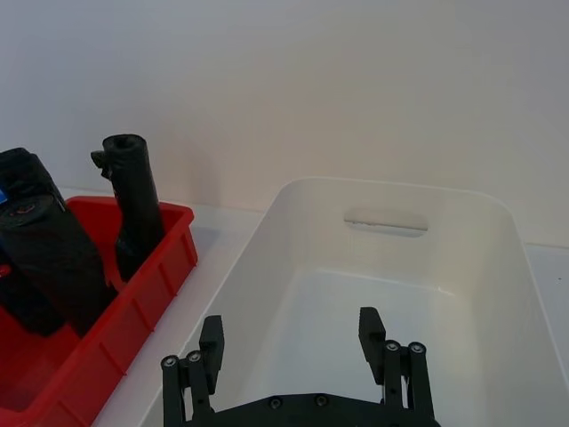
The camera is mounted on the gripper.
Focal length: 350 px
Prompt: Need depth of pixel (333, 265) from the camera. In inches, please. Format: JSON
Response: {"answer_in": 15.5}

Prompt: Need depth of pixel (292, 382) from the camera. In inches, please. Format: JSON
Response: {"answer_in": 11.9}

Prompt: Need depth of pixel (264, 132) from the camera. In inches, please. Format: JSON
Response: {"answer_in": 16.9}

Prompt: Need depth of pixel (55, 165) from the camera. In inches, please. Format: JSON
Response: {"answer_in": 23.1}

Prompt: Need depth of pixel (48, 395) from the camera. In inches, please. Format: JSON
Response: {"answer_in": 9.4}

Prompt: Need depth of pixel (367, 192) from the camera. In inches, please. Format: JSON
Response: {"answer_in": 13.3}

